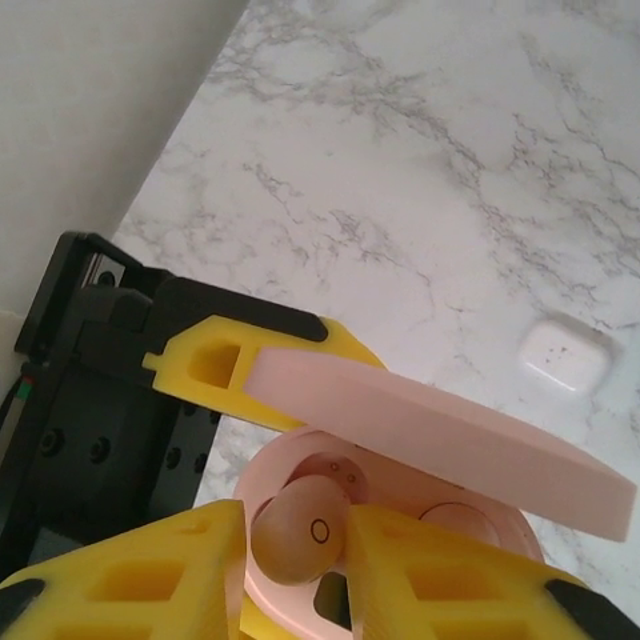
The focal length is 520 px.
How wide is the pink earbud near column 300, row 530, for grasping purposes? 1.9 cm
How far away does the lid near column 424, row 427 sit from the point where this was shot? 6.5 cm
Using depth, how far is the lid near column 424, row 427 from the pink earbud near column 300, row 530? 3.6 cm
